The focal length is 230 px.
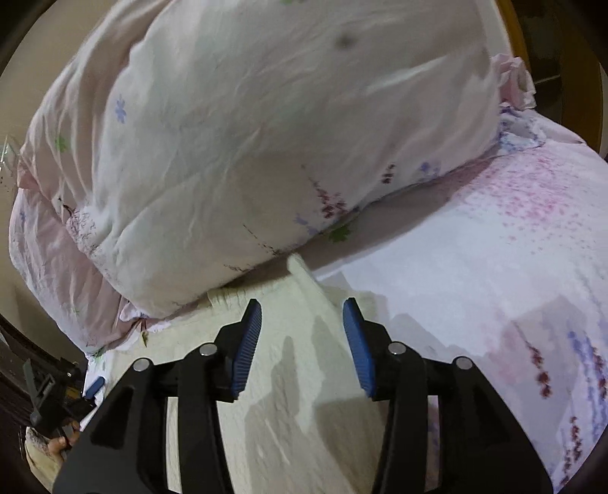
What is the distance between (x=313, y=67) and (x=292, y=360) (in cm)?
18.3

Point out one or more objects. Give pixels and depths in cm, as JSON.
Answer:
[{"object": "cloth", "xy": [298, 266], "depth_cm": 19.2}]

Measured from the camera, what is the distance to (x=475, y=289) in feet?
0.412

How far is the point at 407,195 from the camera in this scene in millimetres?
206

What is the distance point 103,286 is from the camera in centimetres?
28.4

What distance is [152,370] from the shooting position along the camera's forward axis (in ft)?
0.206

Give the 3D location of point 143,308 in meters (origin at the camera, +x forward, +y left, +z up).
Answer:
(0.257, 0.217, -0.082)

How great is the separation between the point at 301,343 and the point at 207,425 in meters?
0.119

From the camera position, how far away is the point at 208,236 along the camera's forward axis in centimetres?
16.6

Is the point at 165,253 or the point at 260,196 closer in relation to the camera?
the point at 260,196

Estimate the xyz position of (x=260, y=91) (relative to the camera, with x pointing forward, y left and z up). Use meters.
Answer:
(0.099, 0.022, 0.081)

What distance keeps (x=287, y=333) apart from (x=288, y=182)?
4.34 inches

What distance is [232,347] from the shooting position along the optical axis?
8.1cm

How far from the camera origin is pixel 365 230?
0.210 meters

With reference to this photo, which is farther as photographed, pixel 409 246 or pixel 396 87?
pixel 409 246

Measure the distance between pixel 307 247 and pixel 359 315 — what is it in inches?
5.42

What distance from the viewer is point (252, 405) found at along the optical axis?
5.65 inches

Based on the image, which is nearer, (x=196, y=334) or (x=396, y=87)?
(x=396, y=87)
